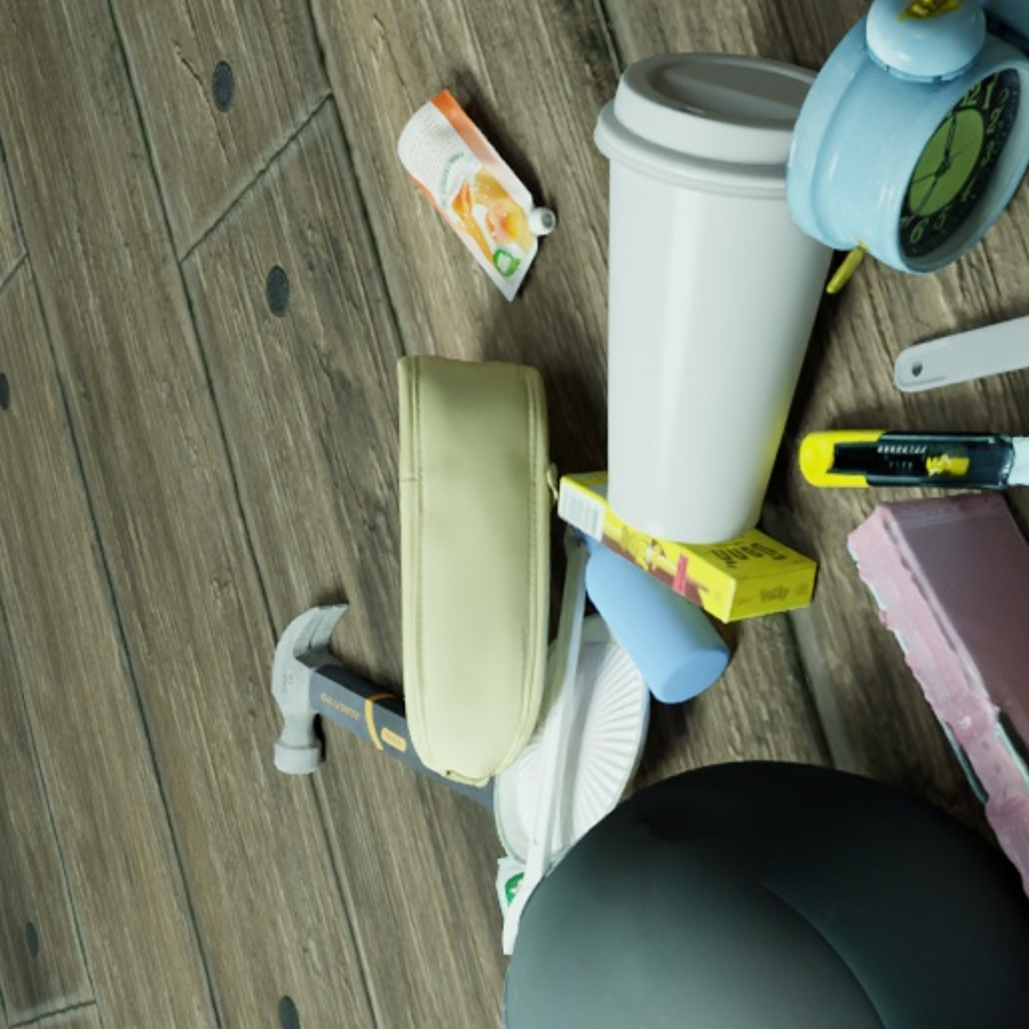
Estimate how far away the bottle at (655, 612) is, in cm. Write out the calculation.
Opposite edges: (589, 536), (694, 698)
Physical size across the view ≈ 10.9 cm
Size in pixels = √((694 - 589)² + (698 - 536)²) = 193 px
Focal length ≈ 1840 px
Distance = focal length · physical size / size in pixels = 1840 · 10.9 / 193 = 103.9 cm
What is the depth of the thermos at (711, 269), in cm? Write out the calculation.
Opposite edges: (708, 52), (726, 540)
Physical size across the view ≈ 24.1 cm
Size in pixels = √((726 - 708)² + (540 - 52)²) = 488 px
Distance = focal length · physical size / size in pixels = 1840 · 24.1 / 488 = 90.9 cm
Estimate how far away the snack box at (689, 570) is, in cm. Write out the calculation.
Opposite edges: (557, 505), (812, 599)
Physical size across the view ≈ 14.6 cm
Size in pixels = √((812 - 557)² + (599 - 505)²) = 272 px
Distance = focal length · physical size / size in pixels = 1840 · 14.6 / 272 = 98.8 cm
